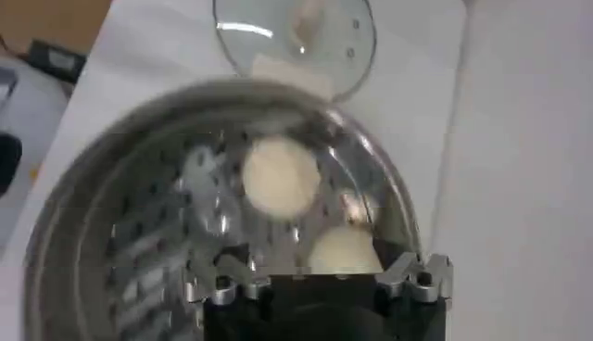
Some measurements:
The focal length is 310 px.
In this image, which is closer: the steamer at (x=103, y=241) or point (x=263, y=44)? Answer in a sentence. In the comparison between the steamer at (x=103, y=241) and point (x=263, y=44), the closer to the camera is the steamer at (x=103, y=241).
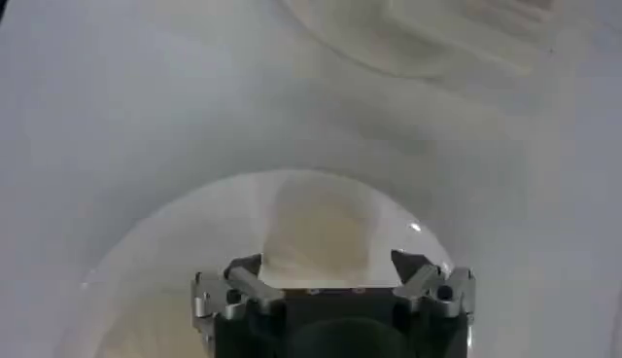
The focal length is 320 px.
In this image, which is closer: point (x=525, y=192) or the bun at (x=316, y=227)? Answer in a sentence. In the comparison between point (x=525, y=192) and the bun at (x=316, y=227), the closer to the camera is the bun at (x=316, y=227).
